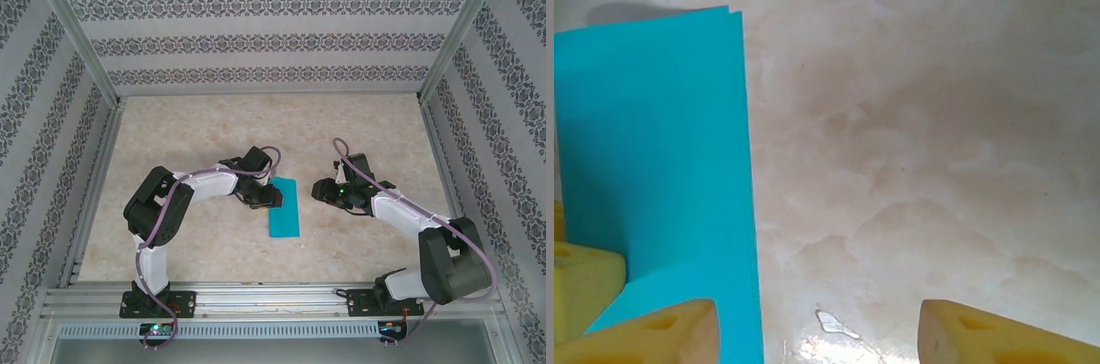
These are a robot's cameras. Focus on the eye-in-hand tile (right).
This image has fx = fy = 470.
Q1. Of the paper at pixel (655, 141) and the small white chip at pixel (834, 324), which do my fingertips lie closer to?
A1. Looks like the small white chip.

